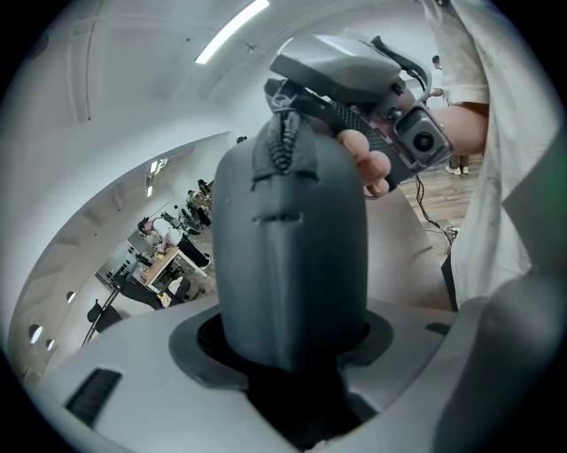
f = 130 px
Along the viewing direction, how far away is the surface at (265, 113)? [metres] A rough figure will do. Answer: Roughly 2.5 m from the viewpoint.
How far does the surface at (395, 198) lie from the point of view of this shot? [metres] A rough figure will do. Answer: The surface at (395, 198) sits about 0.4 m away.
If I'm looking through this camera, how far away is the surface at (182, 274)? [metres] A rough figure will do. Answer: It's roughly 2.7 m from the lens.
Find the real distance, not the image one, between the surface at (395, 281) and the surface at (187, 172). [metres] A rough figure will do. Answer: My estimate is 6.2 m.
is the surface at (250, 103) further away than 2 m from cam
(Y/N) Answer: Y
does the surface at (395, 281) sit further than 0.6 m away from the lens
(Y/N) Answer: N
